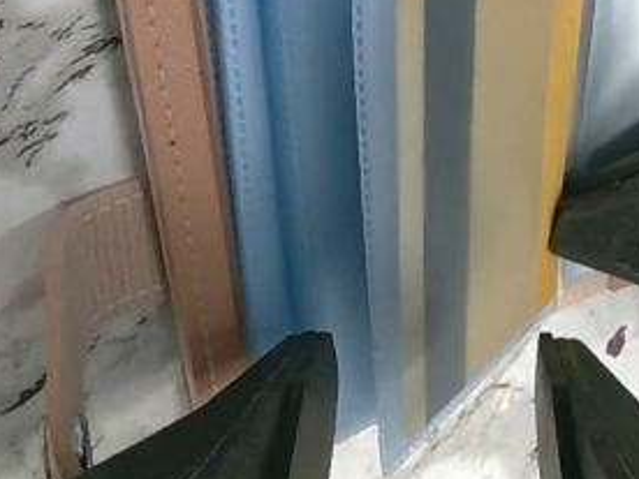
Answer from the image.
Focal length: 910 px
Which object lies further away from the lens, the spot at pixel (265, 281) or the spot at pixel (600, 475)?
The spot at pixel (265, 281), it's more distant.
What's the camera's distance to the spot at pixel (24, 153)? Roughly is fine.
13 centimetres or so.
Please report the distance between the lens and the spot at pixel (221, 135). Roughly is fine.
Maybe 14 centimetres.
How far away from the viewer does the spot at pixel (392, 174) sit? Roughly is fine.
Its depth is about 14 centimetres.
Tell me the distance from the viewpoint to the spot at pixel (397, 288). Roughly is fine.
15 centimetres from the camera.
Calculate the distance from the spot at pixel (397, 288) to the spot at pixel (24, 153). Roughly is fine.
Somewhere around 6 centimetres.
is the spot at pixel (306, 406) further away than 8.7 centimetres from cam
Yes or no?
yes
